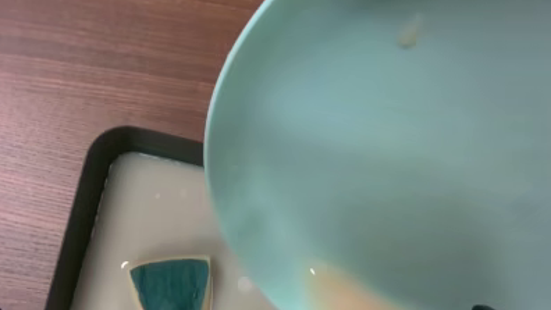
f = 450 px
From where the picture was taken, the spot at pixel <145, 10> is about 13.8in away.
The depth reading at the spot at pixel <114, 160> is 12.3in.
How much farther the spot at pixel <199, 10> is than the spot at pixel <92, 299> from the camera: 2.7in.
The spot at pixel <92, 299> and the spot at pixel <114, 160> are 3.8in apart.
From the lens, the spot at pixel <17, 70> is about 12.6in away.
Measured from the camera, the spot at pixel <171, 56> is 13.6in away.
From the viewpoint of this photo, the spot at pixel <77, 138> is 12.5in away.
